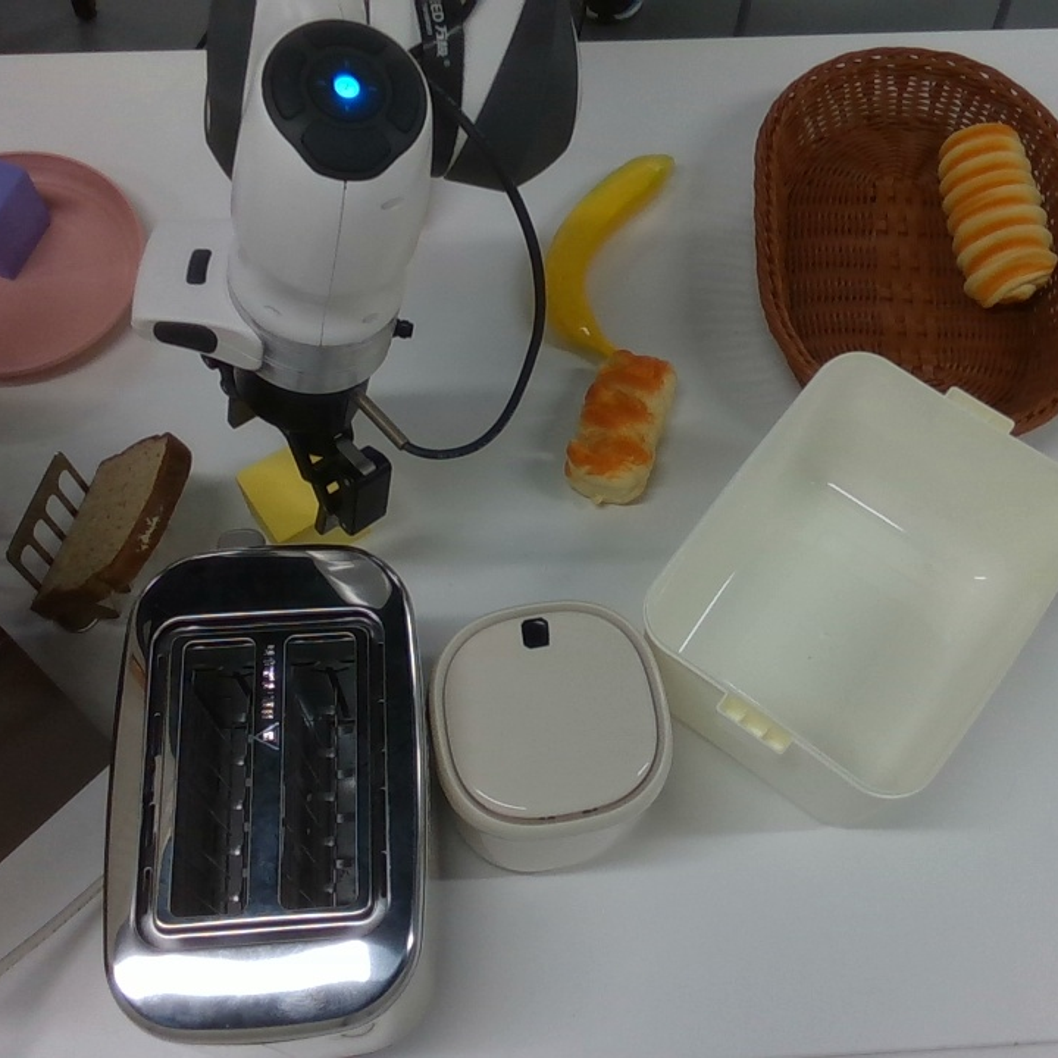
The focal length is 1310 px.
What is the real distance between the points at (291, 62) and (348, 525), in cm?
30.4
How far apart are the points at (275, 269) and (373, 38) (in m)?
0.109
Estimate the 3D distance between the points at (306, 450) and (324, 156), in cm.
25.5
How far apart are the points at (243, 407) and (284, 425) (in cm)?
12.3
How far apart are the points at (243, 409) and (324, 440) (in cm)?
11.3
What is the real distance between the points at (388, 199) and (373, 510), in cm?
26.6
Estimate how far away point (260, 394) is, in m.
0.700
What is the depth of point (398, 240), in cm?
58.4
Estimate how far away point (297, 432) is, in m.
0.721
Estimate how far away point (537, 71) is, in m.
0.623
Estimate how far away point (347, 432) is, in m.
0.746
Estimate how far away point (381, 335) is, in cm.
65.6
